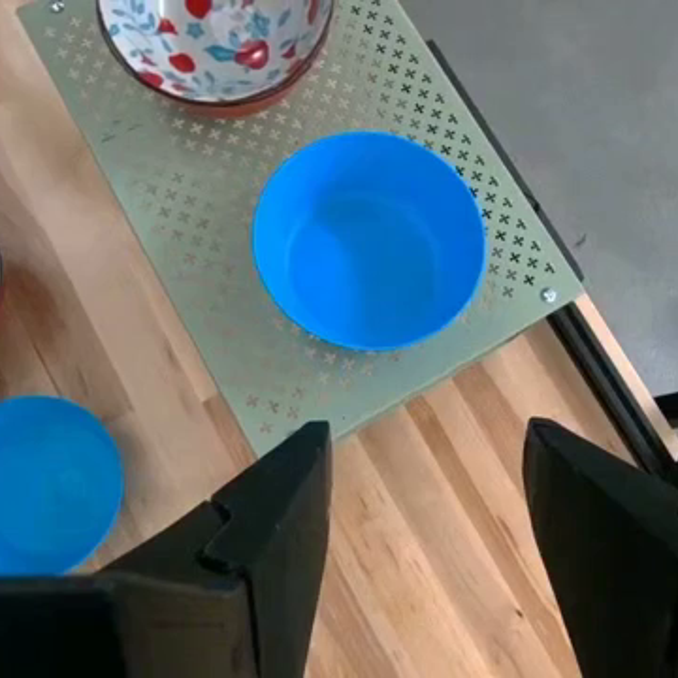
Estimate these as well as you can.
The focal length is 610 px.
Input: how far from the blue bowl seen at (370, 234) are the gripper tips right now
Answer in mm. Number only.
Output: 262
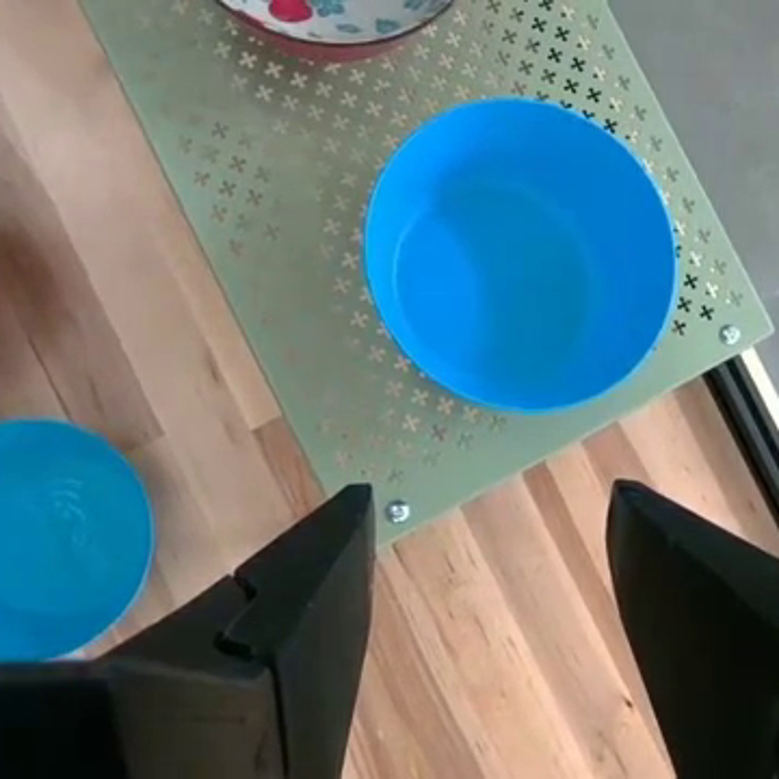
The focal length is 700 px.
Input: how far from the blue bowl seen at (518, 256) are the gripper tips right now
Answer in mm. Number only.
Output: 211
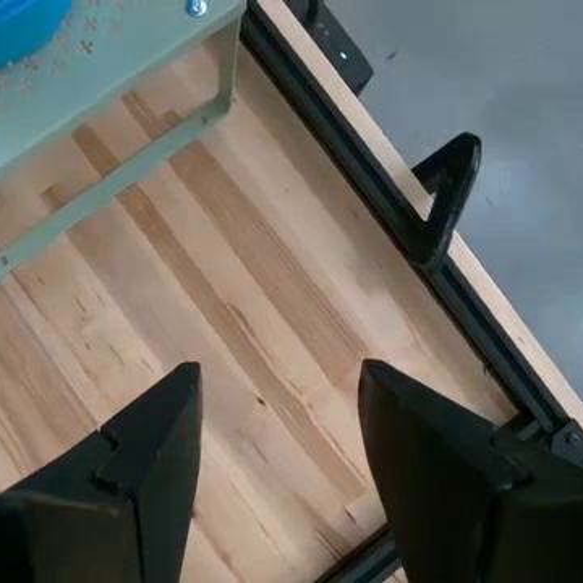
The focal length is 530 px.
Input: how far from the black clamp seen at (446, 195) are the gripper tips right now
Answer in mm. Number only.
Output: 289
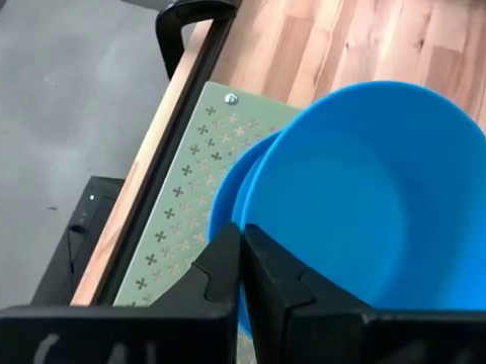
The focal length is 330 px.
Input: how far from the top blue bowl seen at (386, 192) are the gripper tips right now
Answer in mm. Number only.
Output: 84
